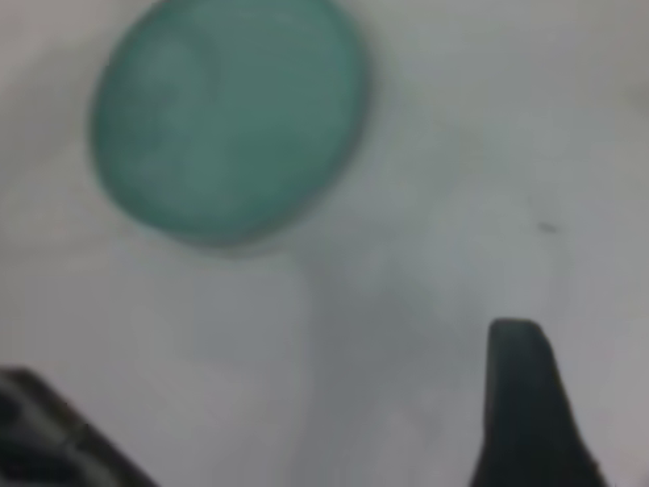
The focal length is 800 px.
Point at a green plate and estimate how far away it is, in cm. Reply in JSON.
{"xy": [232, 98], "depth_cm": 54.1}
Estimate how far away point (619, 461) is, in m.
0.382
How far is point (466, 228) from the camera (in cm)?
45.6
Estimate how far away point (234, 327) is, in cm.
48.0
